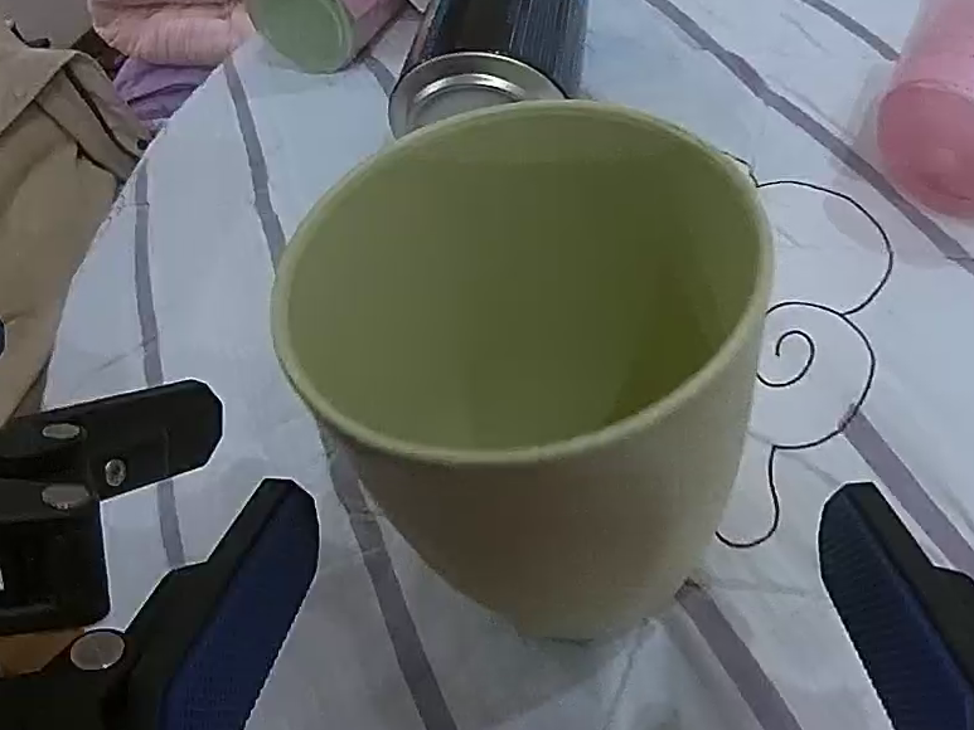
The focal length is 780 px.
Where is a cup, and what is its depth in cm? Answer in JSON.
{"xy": [541, 360], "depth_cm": 17.0}
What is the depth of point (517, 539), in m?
0.11
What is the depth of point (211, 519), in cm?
20.6
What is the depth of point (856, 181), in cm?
24.9
